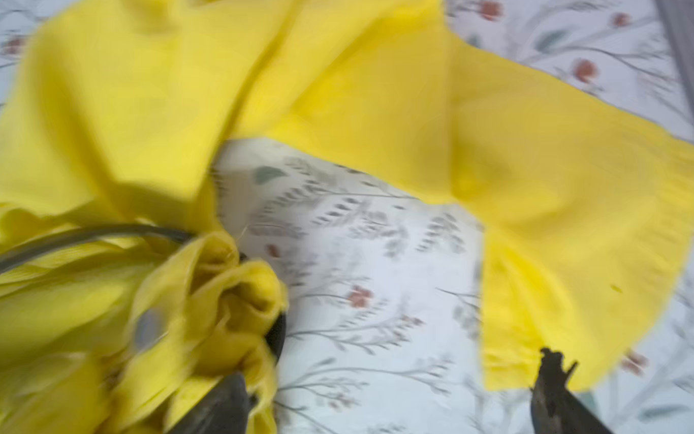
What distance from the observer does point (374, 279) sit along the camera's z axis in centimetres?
22.1

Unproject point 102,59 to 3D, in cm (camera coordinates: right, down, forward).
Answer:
(-14.3, -8.8, 21.9)

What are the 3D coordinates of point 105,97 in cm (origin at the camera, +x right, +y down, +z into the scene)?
(-14.0, -6.6, 21.8)

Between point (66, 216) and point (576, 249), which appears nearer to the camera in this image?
point (576, 249)

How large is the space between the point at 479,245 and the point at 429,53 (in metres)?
0.12

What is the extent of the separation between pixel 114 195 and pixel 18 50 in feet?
0.57

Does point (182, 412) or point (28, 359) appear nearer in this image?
point (182, 412)

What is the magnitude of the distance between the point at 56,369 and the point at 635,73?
1.189 feet

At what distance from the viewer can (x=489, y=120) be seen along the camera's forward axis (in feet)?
0.68

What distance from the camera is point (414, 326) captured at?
0.21m

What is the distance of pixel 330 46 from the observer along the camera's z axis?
0.678ft

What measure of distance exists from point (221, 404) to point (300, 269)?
0.15 metres

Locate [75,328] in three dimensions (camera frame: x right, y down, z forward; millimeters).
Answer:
(-142, 54, 205)

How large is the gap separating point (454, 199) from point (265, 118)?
0.12 metres

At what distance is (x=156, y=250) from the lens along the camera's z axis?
0.729 ft

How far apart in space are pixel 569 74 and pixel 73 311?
0.32m

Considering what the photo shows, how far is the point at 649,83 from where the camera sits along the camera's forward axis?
197 mm

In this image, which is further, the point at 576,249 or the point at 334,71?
the point at 334,71

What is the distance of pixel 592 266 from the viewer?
7.32 inches

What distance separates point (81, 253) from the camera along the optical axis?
21.2cm

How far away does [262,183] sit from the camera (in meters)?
0.24
